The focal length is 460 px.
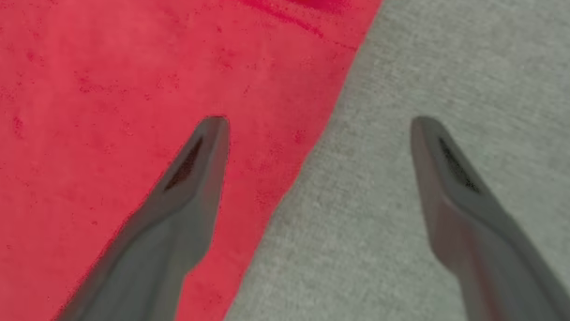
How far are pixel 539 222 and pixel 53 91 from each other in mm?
157

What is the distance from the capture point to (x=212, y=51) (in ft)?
0.433

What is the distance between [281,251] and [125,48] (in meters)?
0.078

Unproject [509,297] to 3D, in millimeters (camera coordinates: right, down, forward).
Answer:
(33, 20, 68)

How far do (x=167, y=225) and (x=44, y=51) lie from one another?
8.5cm

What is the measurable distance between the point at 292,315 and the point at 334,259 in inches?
0.93

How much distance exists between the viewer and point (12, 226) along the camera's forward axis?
0.146 m

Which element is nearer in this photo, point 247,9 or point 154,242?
point 154,242

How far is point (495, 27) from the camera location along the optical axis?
0.132 metres

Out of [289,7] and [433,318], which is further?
[433,318]

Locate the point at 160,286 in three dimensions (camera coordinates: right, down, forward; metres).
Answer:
(-0.019, 0.019, 0.074)

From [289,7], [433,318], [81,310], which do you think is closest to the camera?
[81,310]

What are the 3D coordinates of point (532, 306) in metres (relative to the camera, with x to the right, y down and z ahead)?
(0.035, 0.021, 0.065)

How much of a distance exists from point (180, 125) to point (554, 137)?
0.117 metres

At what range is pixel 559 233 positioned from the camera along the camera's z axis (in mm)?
149

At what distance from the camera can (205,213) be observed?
0.294ft

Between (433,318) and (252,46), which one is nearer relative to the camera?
(252,46)

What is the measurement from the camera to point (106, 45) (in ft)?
0.432

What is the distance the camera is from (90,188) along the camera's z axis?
143 mm

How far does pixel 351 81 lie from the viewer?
135mm

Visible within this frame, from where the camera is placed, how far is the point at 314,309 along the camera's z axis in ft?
0.506

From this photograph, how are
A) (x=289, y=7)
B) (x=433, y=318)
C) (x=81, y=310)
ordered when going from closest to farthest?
1. (x=81, y=310)
2. (x=289, y=7)
3. (x=433, y=318)

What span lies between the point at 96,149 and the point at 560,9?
148mm
